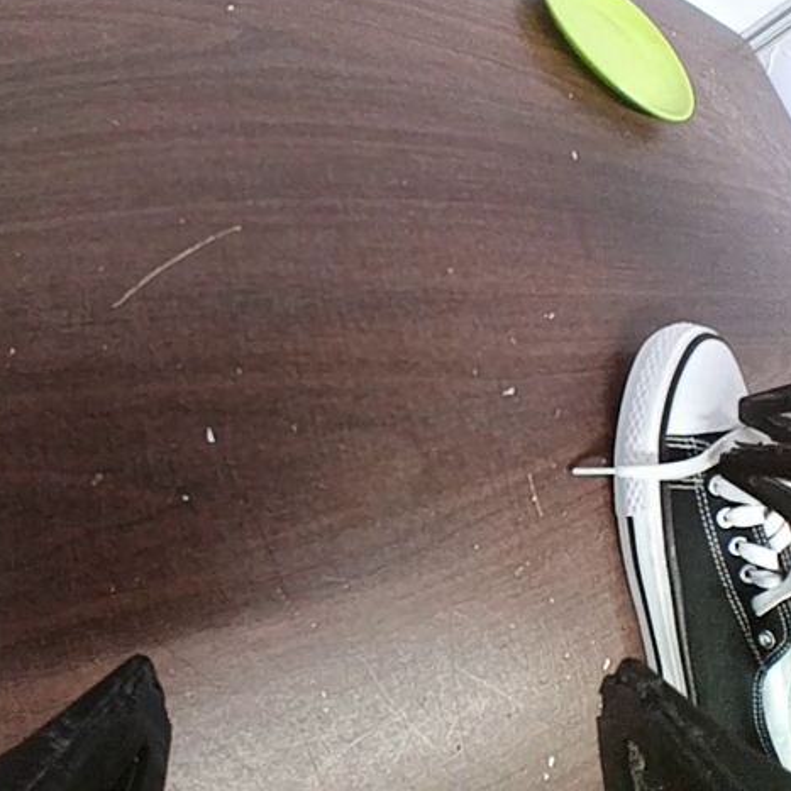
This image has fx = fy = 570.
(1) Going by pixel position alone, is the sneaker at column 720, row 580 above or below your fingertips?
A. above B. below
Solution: A.
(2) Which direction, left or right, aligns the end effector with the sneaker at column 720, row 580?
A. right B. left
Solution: A.
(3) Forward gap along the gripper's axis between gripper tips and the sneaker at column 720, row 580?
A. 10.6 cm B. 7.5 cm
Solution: A.
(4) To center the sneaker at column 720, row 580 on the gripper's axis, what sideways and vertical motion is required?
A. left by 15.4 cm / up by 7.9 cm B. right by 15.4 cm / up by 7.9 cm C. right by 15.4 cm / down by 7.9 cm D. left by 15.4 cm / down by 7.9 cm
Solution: C.
